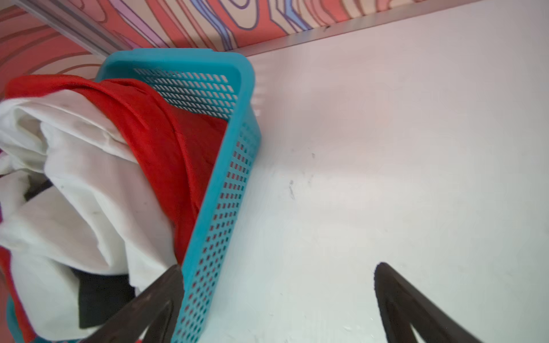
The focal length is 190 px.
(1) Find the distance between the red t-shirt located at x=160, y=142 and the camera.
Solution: About 185 millimetres.
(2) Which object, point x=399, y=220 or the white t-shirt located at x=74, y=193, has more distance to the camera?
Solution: Point x=399, y=220 is farther.
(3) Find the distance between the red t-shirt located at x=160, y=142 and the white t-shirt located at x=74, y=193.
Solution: The distance is about 71 millimetres.
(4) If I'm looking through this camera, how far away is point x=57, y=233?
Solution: Estimated at 145 millimetres.
